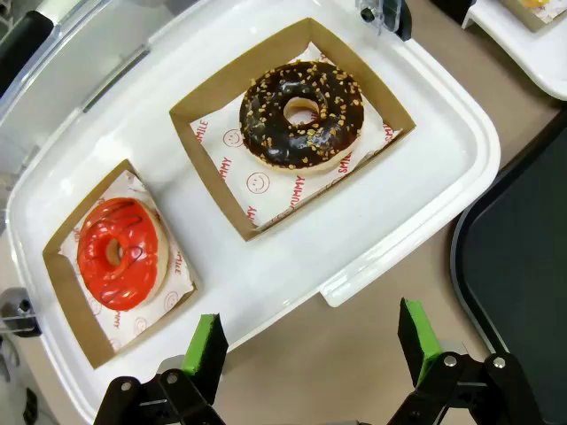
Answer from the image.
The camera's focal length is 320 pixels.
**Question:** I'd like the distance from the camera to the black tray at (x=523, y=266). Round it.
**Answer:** 20 centimeters

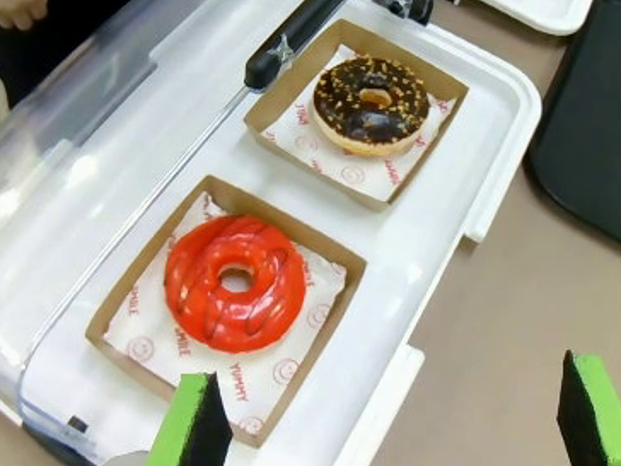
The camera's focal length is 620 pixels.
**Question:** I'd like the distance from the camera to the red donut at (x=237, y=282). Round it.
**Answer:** 40 centimeters

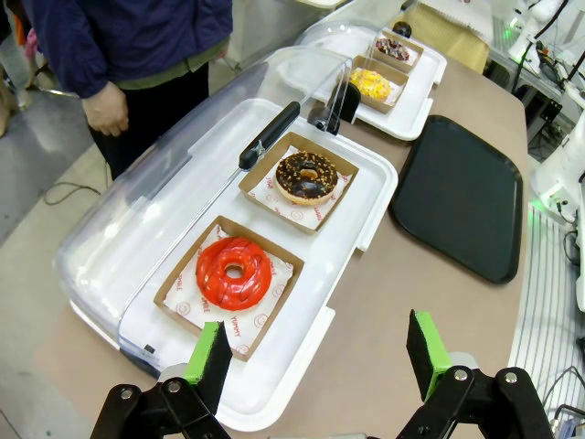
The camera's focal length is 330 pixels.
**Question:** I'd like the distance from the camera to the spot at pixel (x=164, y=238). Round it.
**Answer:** 43 centimeters

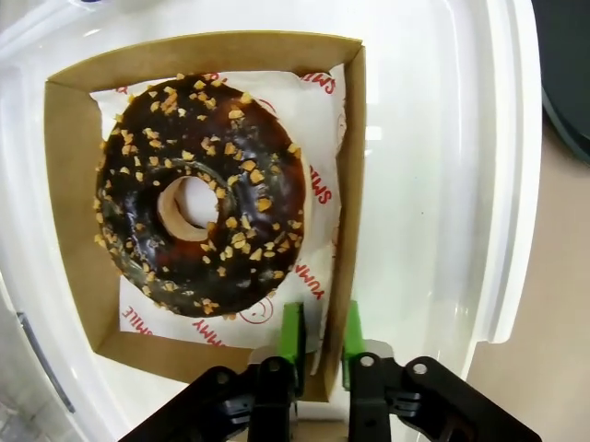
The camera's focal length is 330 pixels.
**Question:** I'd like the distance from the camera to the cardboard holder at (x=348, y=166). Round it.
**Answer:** 12 centimeters

